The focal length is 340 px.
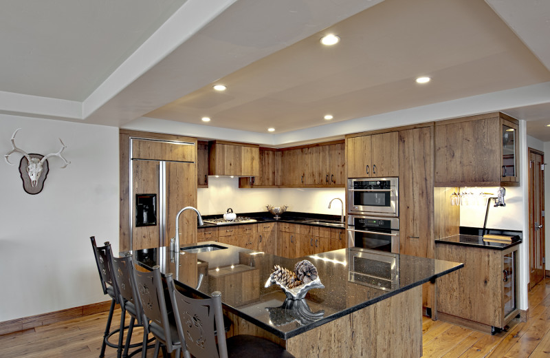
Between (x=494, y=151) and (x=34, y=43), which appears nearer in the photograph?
(x=34, y=43)

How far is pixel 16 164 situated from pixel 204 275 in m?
2.80

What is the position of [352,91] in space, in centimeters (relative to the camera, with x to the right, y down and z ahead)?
(77, -87, 335)

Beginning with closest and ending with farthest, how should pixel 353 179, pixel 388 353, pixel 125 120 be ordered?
pixel 388 353, pixel 125 120, pixel 353 179

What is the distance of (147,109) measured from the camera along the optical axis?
3.29 m

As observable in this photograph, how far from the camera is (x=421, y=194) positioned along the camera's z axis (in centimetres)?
404

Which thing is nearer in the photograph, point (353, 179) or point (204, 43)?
point (204, 43)

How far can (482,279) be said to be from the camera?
3.56m

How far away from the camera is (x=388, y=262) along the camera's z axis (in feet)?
8.35

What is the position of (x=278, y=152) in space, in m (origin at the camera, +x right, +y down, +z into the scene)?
(0.06, -0.53, 6.71)

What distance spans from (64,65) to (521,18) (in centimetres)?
294

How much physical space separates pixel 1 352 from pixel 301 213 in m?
4.78

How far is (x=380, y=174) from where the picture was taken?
444 cm

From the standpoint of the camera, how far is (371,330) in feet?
6.75

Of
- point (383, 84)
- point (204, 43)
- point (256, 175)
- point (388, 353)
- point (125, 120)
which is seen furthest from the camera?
point (256, 175)

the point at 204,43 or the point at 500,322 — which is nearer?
the point at 204,43

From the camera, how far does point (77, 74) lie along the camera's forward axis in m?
2.75

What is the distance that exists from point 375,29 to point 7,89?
333cm

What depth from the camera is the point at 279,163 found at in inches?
265

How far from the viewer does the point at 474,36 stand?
2150mm

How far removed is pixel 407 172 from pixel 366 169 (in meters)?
0.59

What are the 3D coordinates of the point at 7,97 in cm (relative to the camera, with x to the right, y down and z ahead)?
(-260, -79, 327)

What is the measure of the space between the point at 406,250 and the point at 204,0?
3.69 m
